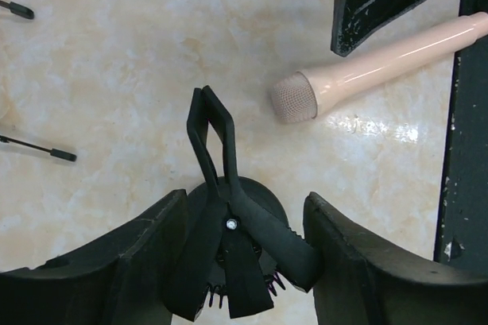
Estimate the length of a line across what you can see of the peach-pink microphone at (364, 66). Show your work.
True span ≈ 23.5 cm
Edges: (274, 109), (481, 12)
Span in the image = √((481 − 274)² + (109 − 12)²) = 229 px
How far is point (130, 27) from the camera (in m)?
0.371
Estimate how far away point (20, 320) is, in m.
0.046
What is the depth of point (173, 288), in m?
0.110
